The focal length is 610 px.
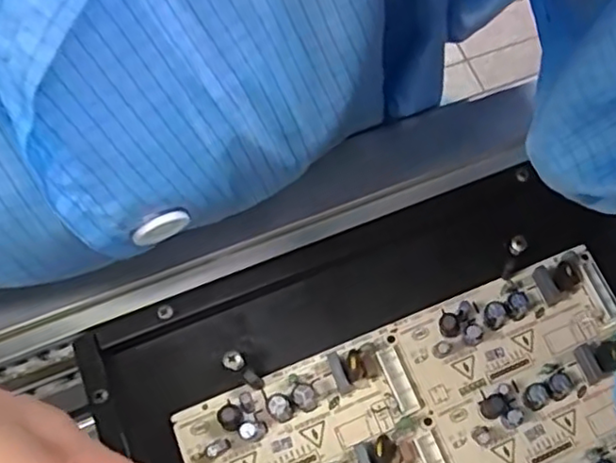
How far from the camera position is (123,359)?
0.952 ft

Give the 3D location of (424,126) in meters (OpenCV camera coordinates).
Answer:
(0.065, -0.055, 0.329)

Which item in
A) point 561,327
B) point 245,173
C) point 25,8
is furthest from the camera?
point 561,327

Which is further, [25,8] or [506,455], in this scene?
[506,455]

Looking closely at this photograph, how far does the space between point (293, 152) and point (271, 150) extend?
0.01m

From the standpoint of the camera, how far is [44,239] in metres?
0.23

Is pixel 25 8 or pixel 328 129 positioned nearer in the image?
pixel 25 8

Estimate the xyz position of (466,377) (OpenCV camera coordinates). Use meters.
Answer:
(0.073, 0.067, 0.266)

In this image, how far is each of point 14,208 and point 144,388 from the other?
0.10m

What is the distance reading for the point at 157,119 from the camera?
20.8 cm

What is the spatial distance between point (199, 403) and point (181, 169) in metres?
0.12

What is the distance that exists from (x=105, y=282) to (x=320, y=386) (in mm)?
113

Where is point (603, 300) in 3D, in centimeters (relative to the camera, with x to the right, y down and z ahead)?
(14.2, 3.2, 26.7)

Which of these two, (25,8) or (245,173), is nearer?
(25,8)

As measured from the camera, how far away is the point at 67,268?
24.6 cm

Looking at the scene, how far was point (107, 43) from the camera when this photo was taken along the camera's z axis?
19.5 cm

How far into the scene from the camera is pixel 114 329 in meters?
0.29

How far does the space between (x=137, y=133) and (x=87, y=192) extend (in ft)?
0.08

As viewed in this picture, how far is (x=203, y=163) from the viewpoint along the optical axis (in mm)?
222

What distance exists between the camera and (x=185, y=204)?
0.23m

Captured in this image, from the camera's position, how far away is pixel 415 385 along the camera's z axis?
10.56 inches

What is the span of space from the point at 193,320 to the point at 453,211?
13.7 centimetres

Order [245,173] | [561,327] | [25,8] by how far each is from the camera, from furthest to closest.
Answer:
[561,327] > [245,173] > [25,8]
